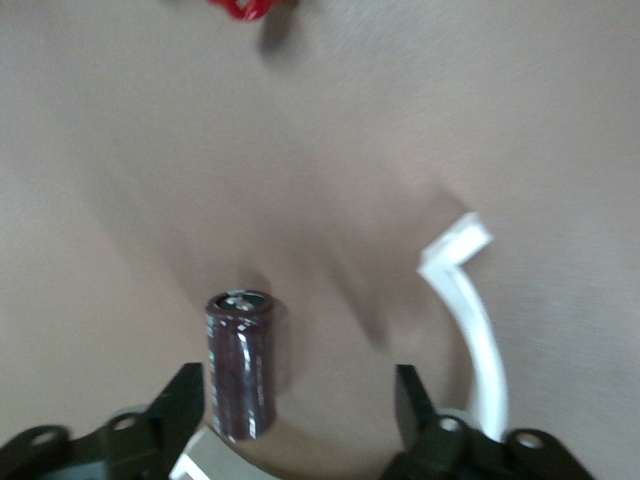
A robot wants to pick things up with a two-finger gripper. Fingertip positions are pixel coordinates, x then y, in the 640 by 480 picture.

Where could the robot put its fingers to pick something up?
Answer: [[429, 324], [518, 316]]

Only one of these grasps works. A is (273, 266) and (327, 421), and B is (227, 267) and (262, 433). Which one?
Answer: B

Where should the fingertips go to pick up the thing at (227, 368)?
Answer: [[228, 276], [277, 425]]

